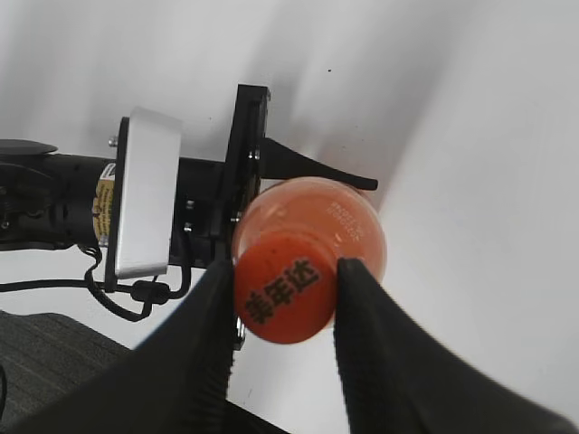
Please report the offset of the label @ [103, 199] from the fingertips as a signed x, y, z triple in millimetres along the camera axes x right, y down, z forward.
[-106, -26, 133]

